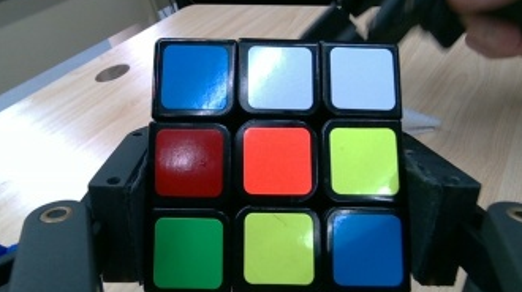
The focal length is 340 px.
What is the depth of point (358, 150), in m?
0.08
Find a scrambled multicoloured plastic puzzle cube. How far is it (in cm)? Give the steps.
Position in the image: (277, 213)
Edges: (149, 168), (402, 168)
Size in pixels = 402 - 149 = 253 px
Physical size ≈ 6.1 cm
Depth = focal length * physical size / size in pixels = 340 * 6.1 / 253 = 8.2 cm
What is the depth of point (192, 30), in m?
0.53
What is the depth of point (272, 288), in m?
0.08
